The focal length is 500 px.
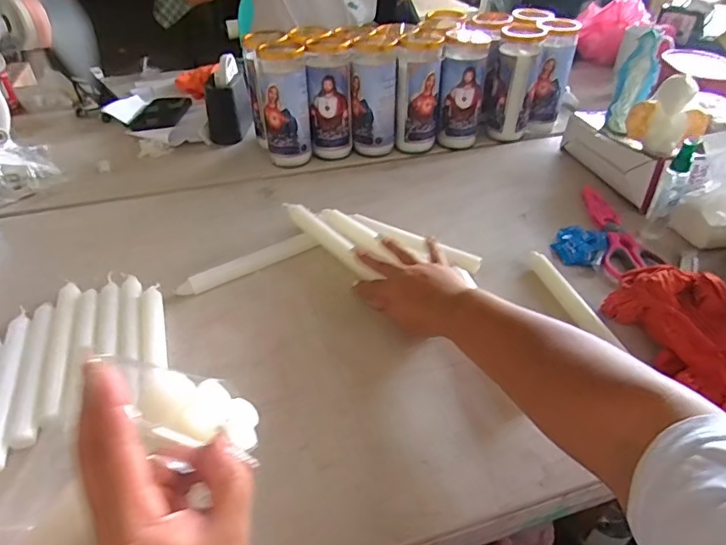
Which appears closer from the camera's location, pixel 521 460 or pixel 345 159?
pixel 521 460

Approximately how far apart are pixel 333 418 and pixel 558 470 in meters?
0.204

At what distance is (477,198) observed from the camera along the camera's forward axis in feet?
2.628

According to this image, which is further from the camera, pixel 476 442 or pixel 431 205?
pixel 431 205

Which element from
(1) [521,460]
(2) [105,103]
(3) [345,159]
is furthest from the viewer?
(2) [105,103]

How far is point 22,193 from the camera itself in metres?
0.788

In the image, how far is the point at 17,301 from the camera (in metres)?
0.590

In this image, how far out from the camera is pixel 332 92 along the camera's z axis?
2.739 feet

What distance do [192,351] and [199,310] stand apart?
6.1cm

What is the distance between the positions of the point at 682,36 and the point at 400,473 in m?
1.549

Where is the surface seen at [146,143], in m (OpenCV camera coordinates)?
(-0.403, -0.239, 0.936)

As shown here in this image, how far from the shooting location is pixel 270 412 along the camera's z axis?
489mm

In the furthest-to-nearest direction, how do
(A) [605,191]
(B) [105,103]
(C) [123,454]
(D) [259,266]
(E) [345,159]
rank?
(B) [105,103] > (E) [345,159] > (A) [605,191] > (D) [259,266] > (C) [123,454]

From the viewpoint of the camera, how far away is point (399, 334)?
52.1cm

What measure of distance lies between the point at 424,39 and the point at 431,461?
666 mm

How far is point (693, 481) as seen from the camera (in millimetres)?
261

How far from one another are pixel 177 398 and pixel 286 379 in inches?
8.67

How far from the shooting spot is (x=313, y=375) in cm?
51.4

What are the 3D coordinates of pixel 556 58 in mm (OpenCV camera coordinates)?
(349, -384, 907)

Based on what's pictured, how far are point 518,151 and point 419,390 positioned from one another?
2.105ft

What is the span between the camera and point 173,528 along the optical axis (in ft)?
0.761

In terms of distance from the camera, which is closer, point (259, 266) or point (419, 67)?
point (259, 266)

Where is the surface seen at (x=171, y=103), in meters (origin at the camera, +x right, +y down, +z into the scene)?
(-0.430, -0.379, 1.133)
